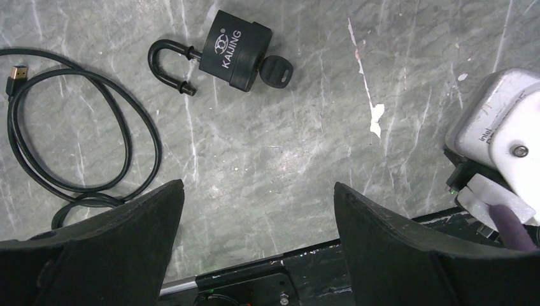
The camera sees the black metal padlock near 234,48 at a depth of 23.0 cm.
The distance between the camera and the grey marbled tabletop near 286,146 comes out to 28.3 cm.
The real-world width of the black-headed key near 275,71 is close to 2.8 cm.
